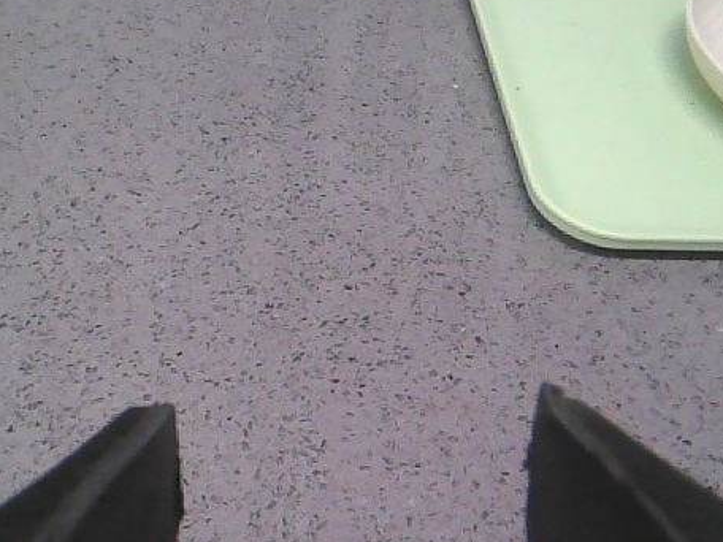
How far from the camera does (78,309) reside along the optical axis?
0.28 meters

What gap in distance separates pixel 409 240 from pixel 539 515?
0.700ft

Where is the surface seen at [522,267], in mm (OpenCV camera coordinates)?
(65, -2, 314)

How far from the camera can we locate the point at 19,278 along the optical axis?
28.5cm

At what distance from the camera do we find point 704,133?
38.4 centimetres

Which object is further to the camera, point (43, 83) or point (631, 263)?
point (43, 83)

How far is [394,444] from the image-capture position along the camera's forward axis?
25.4cm

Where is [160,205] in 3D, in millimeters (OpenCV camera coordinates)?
(-82, -27, 317)

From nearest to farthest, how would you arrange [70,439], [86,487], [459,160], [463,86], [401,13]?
1. [86,487]
2. [70,439]
3. [459,160]
4. [463,86]
5. [401,13]

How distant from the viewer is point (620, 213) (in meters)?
0.34

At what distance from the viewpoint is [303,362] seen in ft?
0.89

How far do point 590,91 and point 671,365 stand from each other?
169 mm

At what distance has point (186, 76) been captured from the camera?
0.38m

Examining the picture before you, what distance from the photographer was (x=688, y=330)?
300mm

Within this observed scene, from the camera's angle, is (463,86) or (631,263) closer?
(631,263)

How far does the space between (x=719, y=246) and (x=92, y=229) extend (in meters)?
0.25

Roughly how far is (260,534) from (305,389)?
0.05m

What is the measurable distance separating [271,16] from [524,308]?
0.23 meters

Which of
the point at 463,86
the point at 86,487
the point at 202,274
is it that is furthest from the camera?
the point at 463,86

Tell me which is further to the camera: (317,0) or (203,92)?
(317,0)

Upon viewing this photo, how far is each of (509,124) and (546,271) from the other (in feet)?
0.27

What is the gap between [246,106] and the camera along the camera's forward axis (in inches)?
14.42

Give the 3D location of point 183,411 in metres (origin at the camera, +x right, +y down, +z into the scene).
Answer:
(-0.058, 0.046, 0.254)
